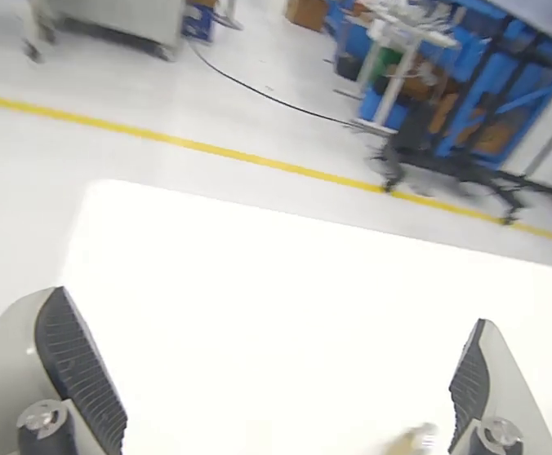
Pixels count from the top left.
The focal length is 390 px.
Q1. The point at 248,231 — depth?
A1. 0.48 metres

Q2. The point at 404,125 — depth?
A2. 2.69 metres

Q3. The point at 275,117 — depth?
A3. 2.93 metres

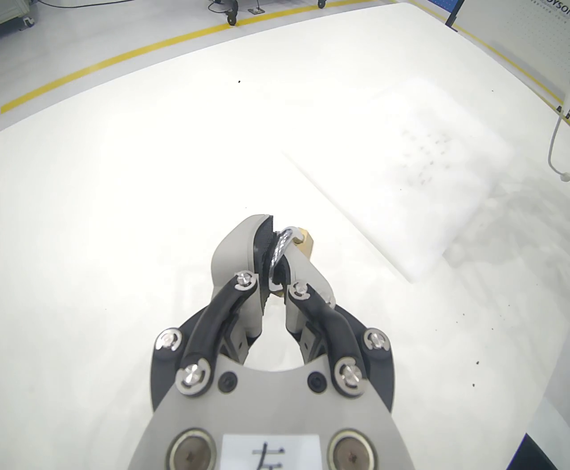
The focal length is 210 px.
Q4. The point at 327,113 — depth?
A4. 0.27 metres

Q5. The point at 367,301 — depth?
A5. 0.19 metres

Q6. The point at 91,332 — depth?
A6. 0.16 metres

